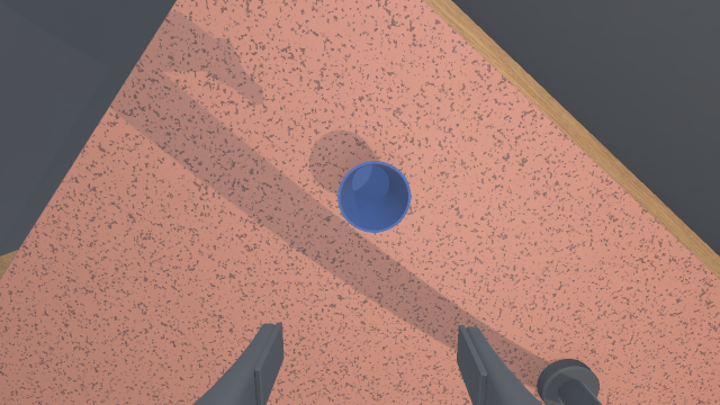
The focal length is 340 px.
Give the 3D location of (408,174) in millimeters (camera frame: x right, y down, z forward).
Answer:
(68, -38, 477)

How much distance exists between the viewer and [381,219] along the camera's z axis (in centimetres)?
41.7

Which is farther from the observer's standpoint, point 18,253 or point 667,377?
point 667,377

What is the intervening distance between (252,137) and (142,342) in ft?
1.195

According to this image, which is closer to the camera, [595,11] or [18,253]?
[18,253]

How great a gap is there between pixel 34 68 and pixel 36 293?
0.347 meters

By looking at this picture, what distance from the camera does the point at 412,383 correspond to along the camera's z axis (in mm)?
553

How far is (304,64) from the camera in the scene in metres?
0.443

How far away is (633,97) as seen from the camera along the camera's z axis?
31.97 inches

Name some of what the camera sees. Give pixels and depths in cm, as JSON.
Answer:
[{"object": "cup", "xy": [374, 196], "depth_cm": 47.9}]

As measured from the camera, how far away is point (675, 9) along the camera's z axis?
55.0 cm

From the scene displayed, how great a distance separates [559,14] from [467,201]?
56.3 centimetres

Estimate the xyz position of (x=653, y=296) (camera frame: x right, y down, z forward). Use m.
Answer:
(0.446, 0.143, 0.524)

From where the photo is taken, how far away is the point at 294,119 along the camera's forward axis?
1.503 feet

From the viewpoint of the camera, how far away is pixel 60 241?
49.2 cm

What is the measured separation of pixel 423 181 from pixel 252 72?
268 millimetres

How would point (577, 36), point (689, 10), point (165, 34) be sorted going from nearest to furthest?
point (165, 34) → point (689, 10) → point (577, 36)

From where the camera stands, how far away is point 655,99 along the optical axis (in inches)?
30.15
